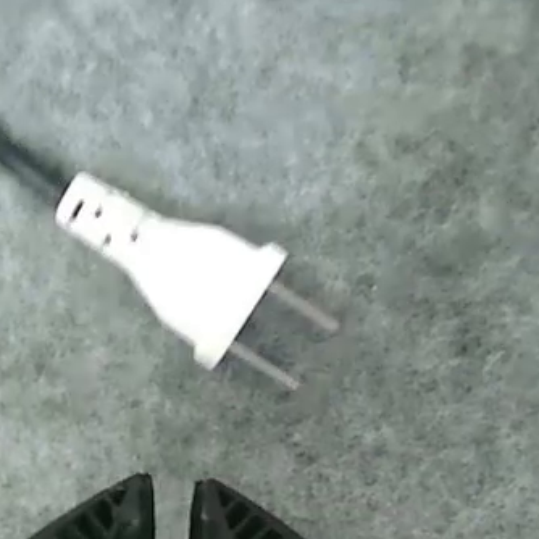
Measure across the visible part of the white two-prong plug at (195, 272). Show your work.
Real size ~ 1.9 cm
Edge pixels: (155, 313), (233, 234)
Size in the image = sqrt((233 - 155)**2 + (313 - 234)**2) = 111 px
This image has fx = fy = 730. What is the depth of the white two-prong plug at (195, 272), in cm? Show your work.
Distance = focal length * real size / size in the image = 730 * 1.9 / 111 = 12.5 cm
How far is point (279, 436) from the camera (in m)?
0.143
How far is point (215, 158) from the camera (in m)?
0.136
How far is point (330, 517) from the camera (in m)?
0.146
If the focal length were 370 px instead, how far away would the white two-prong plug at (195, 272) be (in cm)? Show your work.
Distance = focal length * real size / size in the image = 370 * 1.9 / 111 = 6.3 cm
